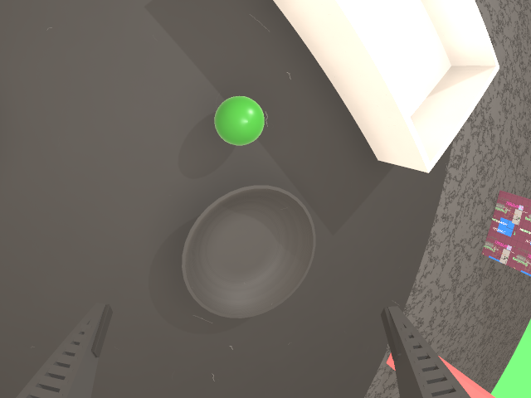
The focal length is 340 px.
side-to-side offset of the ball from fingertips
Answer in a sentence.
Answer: It comes to 0.007 meters to the left.
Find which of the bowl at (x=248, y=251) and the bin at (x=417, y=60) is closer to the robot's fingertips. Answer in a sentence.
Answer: My pick is the bowl.
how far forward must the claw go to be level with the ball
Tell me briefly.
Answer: 0.185 meters from the fingertips.
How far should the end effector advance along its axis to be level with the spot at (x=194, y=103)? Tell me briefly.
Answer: 0.217 meters forward.
